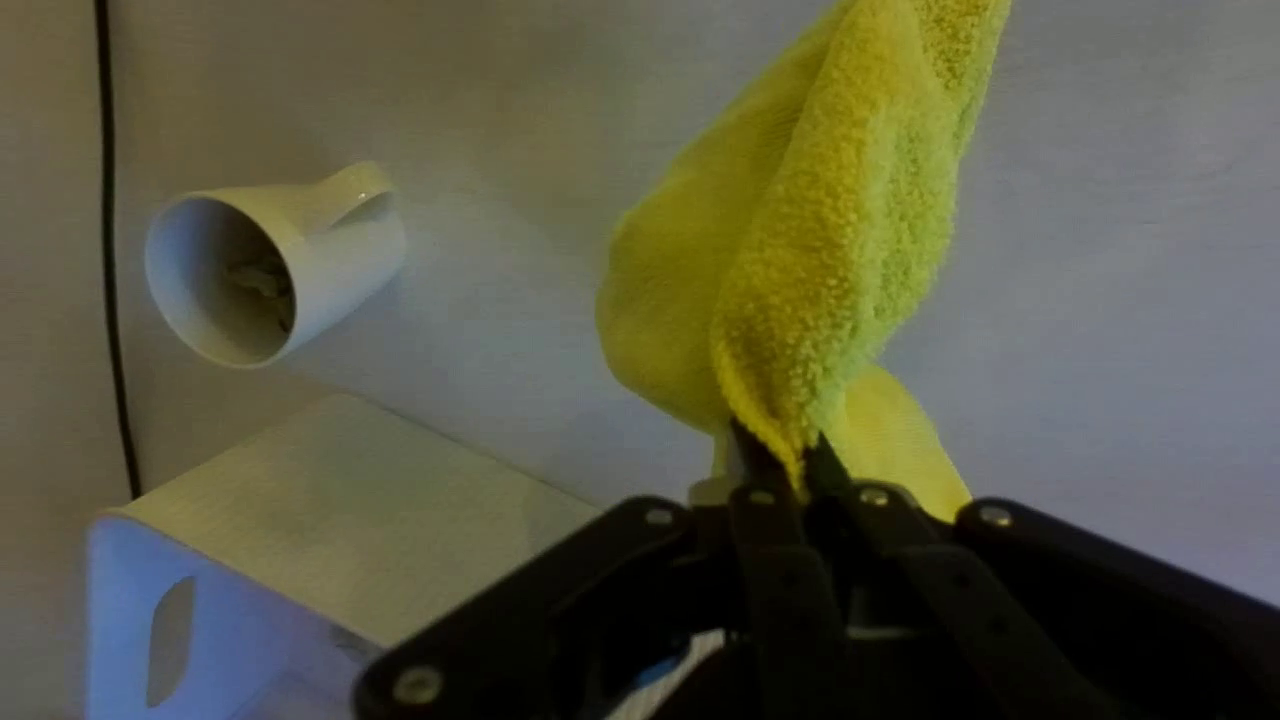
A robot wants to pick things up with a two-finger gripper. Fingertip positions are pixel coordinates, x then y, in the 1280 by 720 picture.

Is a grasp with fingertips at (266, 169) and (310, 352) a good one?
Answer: Yes

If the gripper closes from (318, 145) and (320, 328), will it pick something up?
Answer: No

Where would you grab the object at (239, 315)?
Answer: [[208, 179], [296, 356]]

